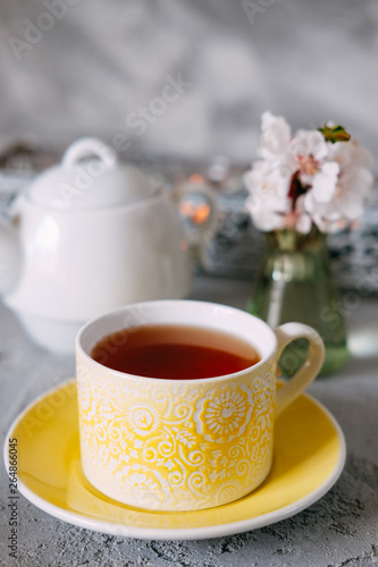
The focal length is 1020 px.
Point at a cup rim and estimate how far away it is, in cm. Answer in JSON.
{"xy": [166, 379], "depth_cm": 44.7}
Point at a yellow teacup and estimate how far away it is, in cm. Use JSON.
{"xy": [185, 414], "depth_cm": 43.6}
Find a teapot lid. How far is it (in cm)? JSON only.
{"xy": [90, 179], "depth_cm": 58.7}
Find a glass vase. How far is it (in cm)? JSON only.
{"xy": [301, 295], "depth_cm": 59.6}
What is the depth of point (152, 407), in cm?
43.6
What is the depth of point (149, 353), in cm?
48.6
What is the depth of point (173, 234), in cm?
60.9
